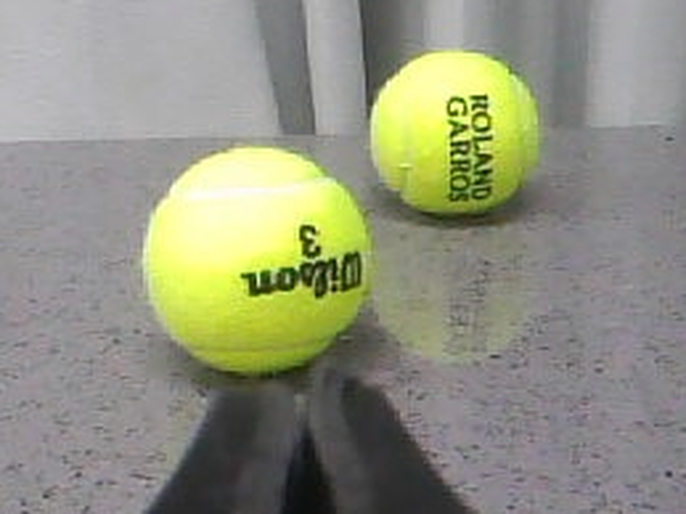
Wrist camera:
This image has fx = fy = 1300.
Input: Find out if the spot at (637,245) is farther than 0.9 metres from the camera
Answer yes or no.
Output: no
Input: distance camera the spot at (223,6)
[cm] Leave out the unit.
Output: 64.9
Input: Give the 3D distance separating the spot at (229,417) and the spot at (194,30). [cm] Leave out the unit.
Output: 55.6
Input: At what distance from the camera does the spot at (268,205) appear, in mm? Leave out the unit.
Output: 372
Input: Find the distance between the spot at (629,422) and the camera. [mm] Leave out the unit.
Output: 369
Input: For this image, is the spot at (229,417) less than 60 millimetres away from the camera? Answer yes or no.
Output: no
